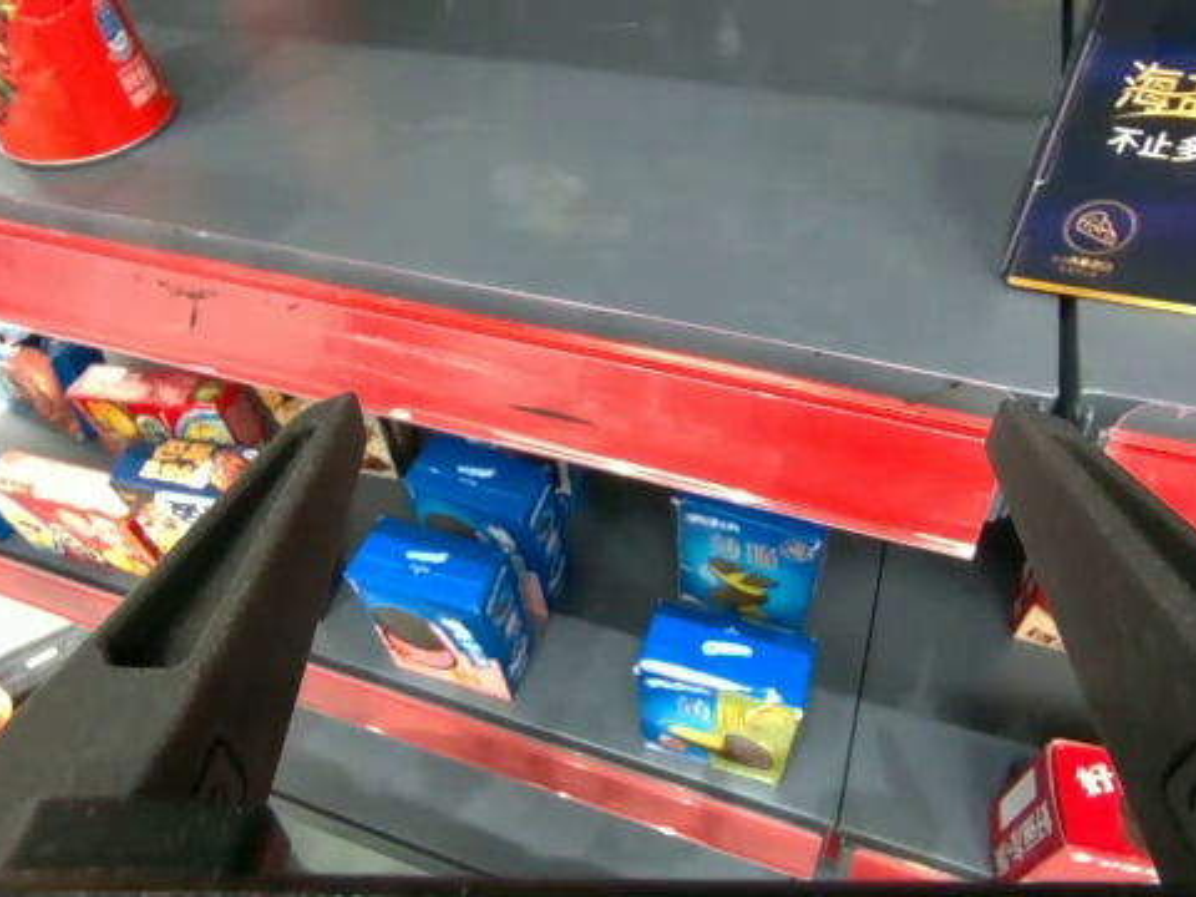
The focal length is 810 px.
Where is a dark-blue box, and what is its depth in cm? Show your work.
Position in the image: (723, 669)
Edges: (635, 669), (804, 713)
Apparent span = √((804 − 635)² + (713 − 669)²) = 175 px
Actual span ≈ 10.4 cm
Distance from the camera = focal length × actual span / apparent span = 810 × 10.4 / 175 = 48.1 cm
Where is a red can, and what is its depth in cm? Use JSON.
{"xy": [48, 61], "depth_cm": 29.3}
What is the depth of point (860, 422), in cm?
23.9
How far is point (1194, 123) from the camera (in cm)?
21.3
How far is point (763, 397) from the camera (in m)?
0.245
